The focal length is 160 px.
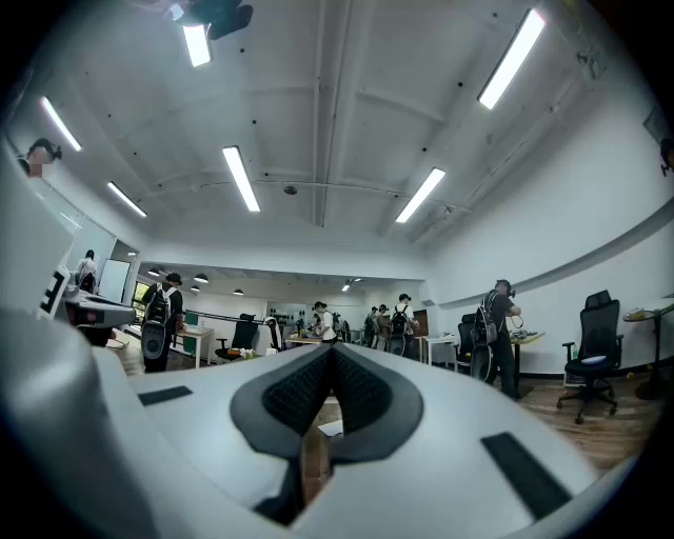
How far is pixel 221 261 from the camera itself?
3.264 m

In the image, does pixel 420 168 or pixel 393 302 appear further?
pixel 393 302

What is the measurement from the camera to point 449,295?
3.084 meters

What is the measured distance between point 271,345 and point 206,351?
4.903ft

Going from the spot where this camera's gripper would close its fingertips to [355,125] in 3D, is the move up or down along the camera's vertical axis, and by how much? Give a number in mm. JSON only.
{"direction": "up", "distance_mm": 1955}

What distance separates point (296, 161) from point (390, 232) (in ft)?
8.962

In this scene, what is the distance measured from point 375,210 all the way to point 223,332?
4.121 metres

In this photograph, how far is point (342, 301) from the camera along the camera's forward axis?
5.735m

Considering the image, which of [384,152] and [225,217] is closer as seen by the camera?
[384,152]

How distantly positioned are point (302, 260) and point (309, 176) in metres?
1.761

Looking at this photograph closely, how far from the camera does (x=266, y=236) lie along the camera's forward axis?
359.5 cm

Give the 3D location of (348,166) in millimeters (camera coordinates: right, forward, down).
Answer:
(224, 2376, -1642)

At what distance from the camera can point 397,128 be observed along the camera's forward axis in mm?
1685

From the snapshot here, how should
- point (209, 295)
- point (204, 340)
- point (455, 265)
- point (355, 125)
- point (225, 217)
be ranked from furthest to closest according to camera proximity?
point (209, 295) → point (225, 217) → point (455, 265) → point (204, 340) → point (355, 125)

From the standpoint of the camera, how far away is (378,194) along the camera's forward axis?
287.5cm

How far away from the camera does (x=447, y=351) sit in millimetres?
2953

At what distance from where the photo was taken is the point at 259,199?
3.207 m

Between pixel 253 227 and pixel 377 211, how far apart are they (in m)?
2.977

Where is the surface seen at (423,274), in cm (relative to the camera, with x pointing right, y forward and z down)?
(230.7, 378.0, 21.6)

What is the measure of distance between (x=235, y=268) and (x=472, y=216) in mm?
5168

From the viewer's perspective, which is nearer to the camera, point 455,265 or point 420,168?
point 420,168

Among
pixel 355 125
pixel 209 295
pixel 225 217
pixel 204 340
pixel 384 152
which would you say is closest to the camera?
pixel 355 125

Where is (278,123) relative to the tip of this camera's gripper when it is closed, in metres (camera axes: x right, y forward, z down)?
(-0.780, 1.614, -2.059)

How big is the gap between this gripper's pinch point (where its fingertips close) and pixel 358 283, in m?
6.008

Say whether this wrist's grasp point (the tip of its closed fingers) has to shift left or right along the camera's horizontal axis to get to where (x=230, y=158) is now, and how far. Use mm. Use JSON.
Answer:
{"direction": "left", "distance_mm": 1242}

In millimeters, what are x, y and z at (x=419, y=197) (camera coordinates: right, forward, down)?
(1260, 2080, -1015)

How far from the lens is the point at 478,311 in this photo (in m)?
1.524
